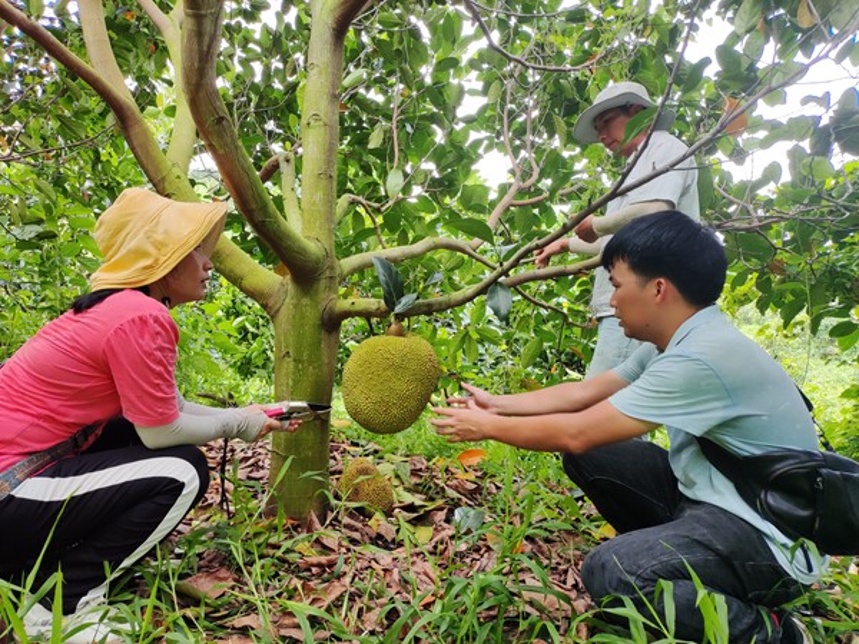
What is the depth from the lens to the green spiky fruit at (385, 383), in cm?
167.6
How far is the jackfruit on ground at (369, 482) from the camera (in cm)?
195.4
